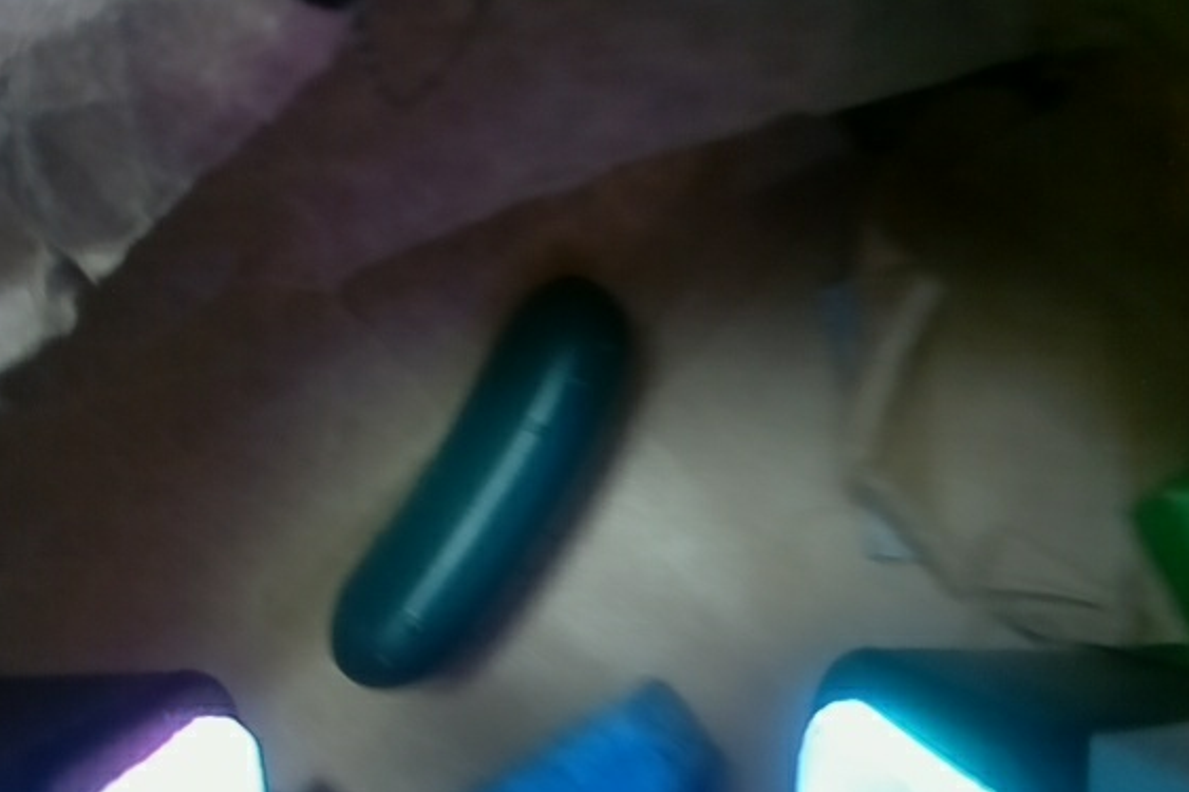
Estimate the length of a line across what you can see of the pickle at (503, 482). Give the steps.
Physical size ≈ 7.4 cm
Endpoints: (376, 688), (616, 300)
Size in the image = sqrt((616 - 376)^2 + (688 - 300)^2) = 456 px
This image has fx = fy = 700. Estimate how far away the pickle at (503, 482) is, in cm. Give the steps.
Distance = focal length * physical size / size in the image = 700 * 7.4 / 456 = 11.4 cm
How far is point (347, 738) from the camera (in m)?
0.126
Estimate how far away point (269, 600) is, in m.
0.131
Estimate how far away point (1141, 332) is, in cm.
9.9
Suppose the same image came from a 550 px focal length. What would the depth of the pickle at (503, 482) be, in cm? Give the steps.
Distance = focal length * physical size / size in the image = 550 * 7.4 / 456 = 8.9 cm
